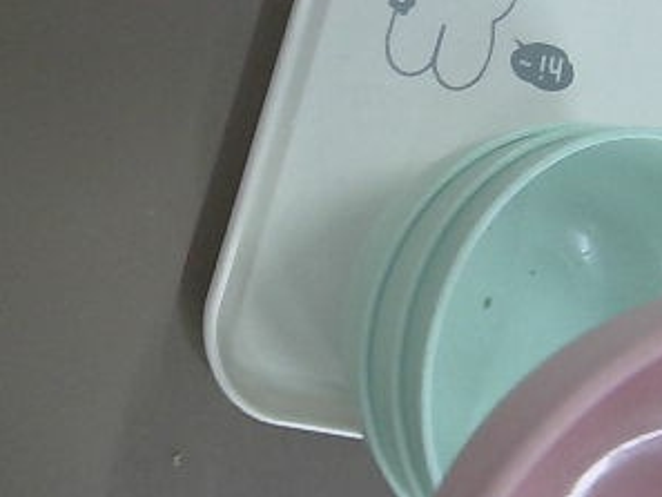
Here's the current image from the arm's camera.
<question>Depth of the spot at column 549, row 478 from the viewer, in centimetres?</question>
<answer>It's about 21.0 centimetres away.</answer>
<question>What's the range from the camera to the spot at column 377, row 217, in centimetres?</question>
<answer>Roughly 35.7 centimetres from the viewpoint.</answer>
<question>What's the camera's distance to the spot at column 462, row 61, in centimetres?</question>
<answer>Estimated at 36.0 centimetres.</answer>
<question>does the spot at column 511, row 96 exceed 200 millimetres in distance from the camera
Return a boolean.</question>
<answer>True</answer>
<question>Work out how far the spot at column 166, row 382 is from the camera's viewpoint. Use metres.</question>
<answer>I'd say 0.336 metres.</answer>
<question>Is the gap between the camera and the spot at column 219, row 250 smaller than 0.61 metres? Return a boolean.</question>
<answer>True</answer>
